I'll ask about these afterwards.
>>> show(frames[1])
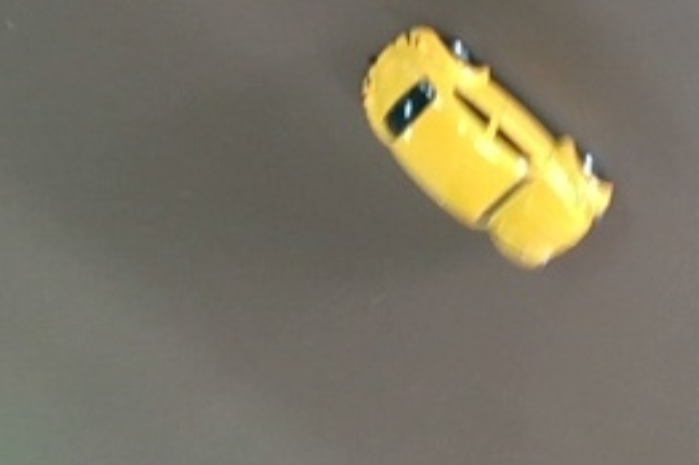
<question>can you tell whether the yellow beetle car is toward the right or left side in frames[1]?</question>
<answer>Right</answer>
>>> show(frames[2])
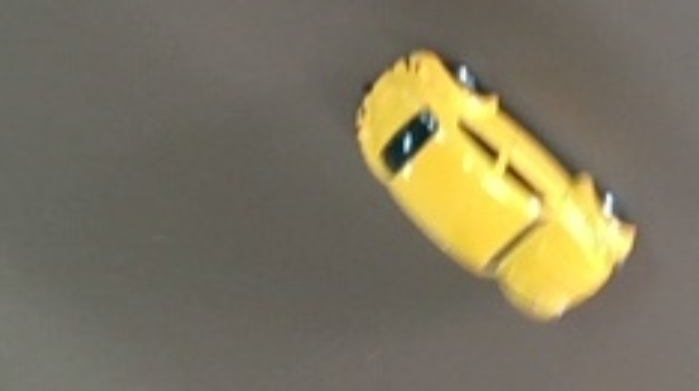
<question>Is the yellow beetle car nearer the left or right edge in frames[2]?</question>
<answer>Right</answer>
